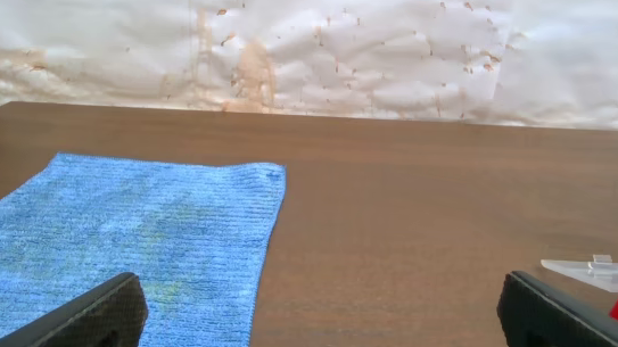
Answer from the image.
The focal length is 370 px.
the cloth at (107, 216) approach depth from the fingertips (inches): 9.0
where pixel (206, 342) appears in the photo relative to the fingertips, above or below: below
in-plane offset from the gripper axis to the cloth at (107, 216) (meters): left 0.228, down 0.148
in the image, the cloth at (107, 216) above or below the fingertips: above
